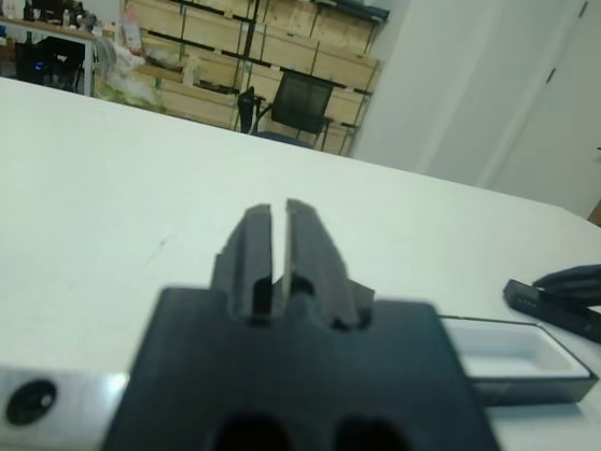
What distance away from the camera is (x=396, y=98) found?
106.44 inches

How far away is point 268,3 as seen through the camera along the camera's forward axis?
2.593 meters

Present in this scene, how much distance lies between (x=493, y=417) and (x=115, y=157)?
399mm

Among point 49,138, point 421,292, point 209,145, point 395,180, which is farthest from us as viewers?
point 395,180

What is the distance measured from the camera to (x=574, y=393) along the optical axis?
0.192 metres

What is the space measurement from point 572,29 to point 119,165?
3486 millimetres

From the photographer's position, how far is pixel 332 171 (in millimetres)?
555

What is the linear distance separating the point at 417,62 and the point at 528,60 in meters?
0.860

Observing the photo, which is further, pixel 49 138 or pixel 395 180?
pixel 395 180

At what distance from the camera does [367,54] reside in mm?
2841

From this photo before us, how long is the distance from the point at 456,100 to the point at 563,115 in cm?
74.3

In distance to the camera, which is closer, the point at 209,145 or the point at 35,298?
the point at 35,298

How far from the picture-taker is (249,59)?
256.6 cm

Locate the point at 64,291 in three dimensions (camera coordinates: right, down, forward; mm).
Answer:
(-126, 35, 160)

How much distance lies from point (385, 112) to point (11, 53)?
133.20 inches

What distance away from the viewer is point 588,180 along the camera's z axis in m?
2.210

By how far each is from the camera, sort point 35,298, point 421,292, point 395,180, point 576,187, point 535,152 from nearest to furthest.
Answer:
point 35,298, point 421,292, point 395,180, point 576,187, point 535,152

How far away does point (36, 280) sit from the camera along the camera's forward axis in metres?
0.160

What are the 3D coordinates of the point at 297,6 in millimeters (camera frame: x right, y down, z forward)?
(-25, -1770, 2626)

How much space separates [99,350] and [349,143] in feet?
9.571

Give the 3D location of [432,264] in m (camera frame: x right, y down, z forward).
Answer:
(0.131, 0.039, 0.327)

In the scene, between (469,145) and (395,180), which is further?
(469,145)

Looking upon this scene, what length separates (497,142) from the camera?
9.392ft
